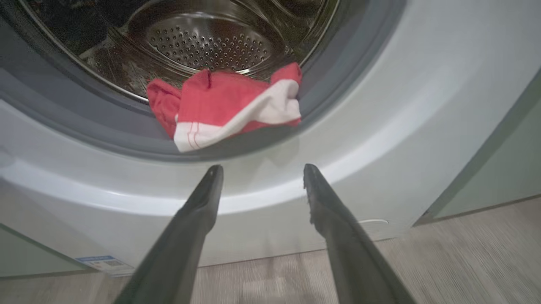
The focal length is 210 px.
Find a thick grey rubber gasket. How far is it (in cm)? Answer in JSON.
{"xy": [75, 126], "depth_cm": 17.6}
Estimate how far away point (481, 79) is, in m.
0.161
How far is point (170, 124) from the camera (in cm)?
19.6
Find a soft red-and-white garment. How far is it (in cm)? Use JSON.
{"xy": [237, 106], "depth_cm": 17.5}
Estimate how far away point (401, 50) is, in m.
0.158
